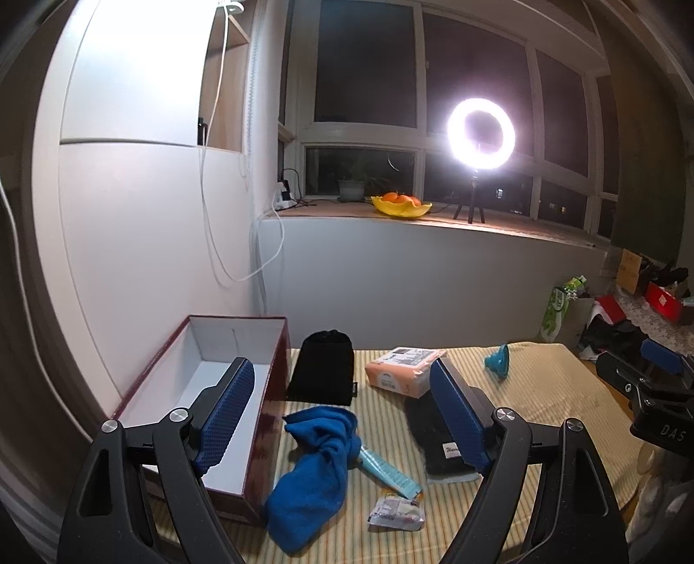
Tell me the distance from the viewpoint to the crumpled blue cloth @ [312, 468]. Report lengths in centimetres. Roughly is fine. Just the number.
25
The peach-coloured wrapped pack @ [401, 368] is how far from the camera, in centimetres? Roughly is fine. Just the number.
36
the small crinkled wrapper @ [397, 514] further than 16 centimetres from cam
Yes
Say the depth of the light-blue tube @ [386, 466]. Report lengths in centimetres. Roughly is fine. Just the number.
27
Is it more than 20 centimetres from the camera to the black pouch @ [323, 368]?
Yes
